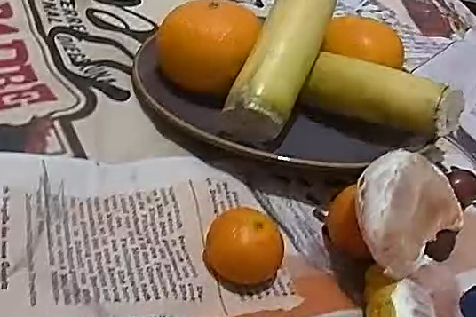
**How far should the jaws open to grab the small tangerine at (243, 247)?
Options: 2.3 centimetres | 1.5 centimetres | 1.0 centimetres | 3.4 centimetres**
3.4 centimetres

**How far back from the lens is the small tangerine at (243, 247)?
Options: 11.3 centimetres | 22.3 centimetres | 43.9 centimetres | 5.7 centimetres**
22.3 centimetres

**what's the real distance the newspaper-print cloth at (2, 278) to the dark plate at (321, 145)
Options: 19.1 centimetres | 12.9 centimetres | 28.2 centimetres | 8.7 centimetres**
19.1 centimetres

